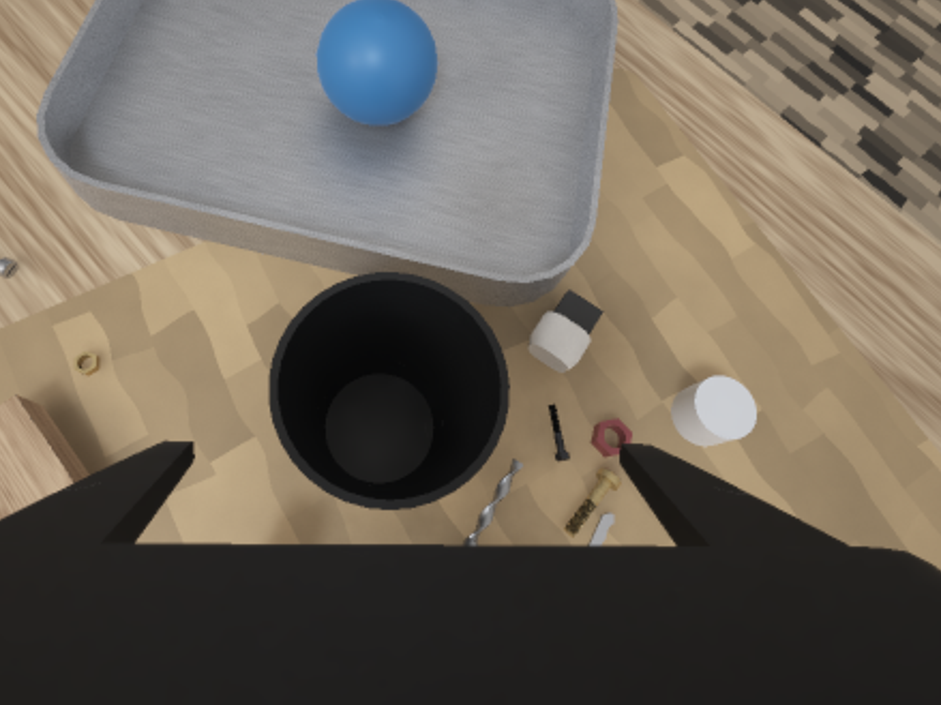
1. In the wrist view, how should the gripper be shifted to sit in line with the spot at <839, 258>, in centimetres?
24.5 centimetres to the right / 1.9 centimetres up
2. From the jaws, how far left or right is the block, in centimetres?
15.8 centimetres to the left
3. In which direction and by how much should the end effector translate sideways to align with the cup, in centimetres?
1.0 centimetres to the left
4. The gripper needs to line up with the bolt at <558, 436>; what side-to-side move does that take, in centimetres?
7.1 centimetres to the right
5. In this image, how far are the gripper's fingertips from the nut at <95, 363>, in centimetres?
20.4 centimetres
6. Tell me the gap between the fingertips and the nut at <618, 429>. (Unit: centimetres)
18.6 centimetres
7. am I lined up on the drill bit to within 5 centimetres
no
